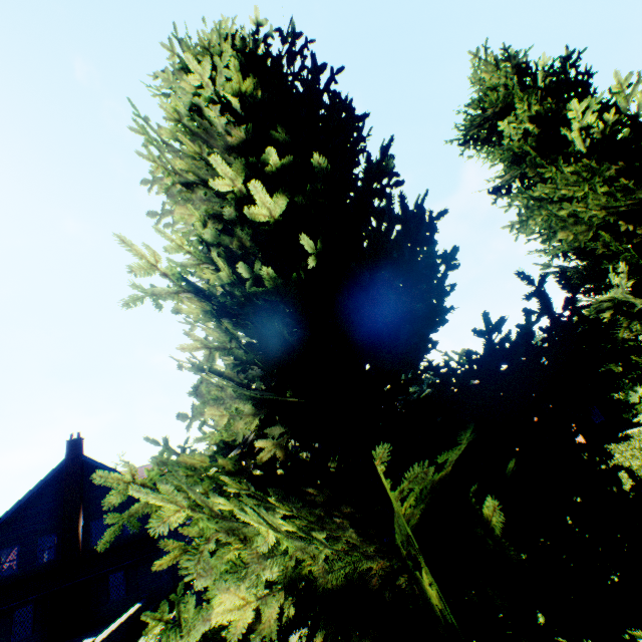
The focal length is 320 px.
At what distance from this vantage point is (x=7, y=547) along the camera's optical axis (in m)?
21.2

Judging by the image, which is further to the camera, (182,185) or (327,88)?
(327,88)

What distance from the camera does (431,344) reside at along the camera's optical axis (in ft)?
13.5

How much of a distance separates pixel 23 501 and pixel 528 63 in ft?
119

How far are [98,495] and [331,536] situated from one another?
97.4ft

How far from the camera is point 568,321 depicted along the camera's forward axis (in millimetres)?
2461

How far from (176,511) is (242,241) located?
107 inches

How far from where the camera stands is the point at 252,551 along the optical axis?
170 centimetres

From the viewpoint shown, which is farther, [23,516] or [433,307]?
[23,516]

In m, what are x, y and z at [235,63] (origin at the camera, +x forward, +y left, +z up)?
(3.94, 1.05, 3.16)

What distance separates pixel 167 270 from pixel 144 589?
2817 cm

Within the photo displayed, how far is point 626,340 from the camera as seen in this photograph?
28.1 ft

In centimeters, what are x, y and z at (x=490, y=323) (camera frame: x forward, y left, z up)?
(265, -140, -2)

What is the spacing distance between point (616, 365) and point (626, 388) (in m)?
0.72

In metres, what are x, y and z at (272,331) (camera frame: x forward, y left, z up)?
(3.20, 0.49, -0.11)

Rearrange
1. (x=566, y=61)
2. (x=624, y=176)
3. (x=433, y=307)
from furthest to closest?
1. (x=566, y=61)
2. (x=624, y=176)
3. (x=433, y=307)

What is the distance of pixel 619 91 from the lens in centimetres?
781

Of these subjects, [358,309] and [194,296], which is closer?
[358,309]

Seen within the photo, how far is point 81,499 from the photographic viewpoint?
23188 millimetres

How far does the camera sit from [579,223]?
27.4 ft

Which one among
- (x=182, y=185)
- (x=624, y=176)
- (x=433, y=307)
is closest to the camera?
(x=433, y=307)

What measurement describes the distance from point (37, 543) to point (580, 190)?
112ft

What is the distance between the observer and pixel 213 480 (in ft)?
10.9
